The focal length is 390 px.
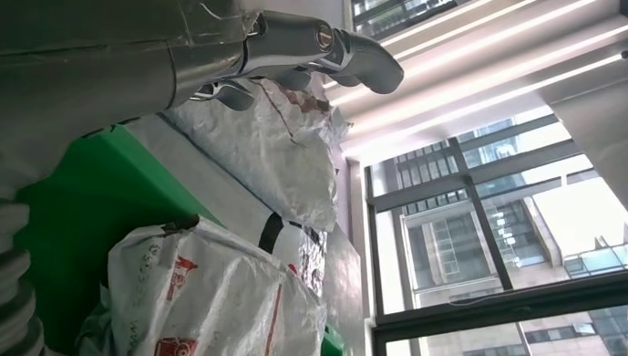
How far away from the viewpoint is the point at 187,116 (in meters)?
0.365

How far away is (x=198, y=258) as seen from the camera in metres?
0.236

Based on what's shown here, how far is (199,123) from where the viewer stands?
0.370 metres

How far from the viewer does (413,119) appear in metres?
3.897

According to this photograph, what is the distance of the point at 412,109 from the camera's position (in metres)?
3.889

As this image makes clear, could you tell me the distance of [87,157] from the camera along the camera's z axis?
0.209 metres

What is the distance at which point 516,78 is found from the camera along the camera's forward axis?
142.76 inches

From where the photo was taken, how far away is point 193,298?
223 millimetres

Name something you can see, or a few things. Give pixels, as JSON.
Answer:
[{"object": "boxed parcel", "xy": [215, 321]}]
